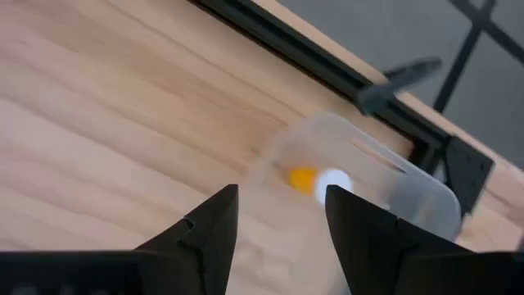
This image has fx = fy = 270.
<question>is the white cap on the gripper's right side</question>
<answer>yes</answer>
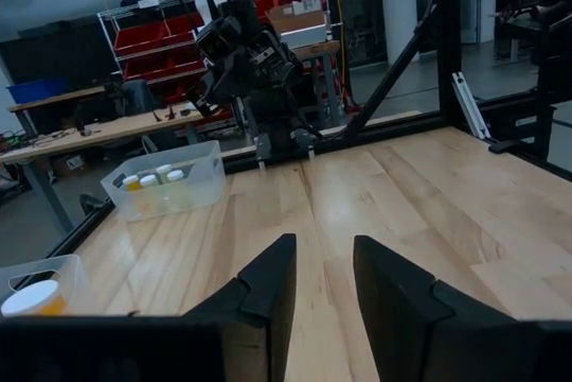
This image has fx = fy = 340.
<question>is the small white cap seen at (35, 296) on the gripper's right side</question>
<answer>no</answer>
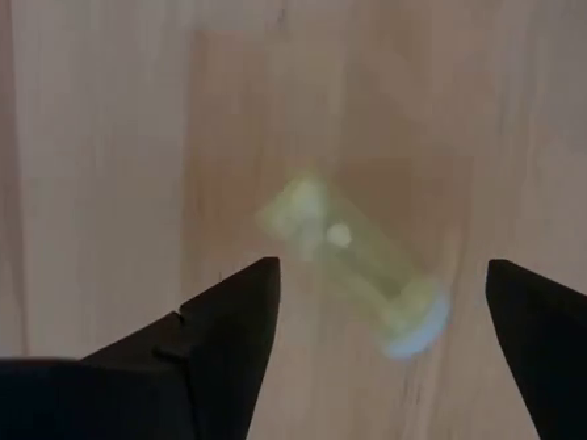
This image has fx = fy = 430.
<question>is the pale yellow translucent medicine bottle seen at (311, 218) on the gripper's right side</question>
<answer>no</answer>
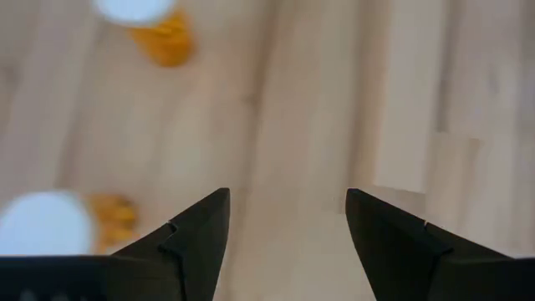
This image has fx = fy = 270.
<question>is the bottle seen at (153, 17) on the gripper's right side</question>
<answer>no</answer>
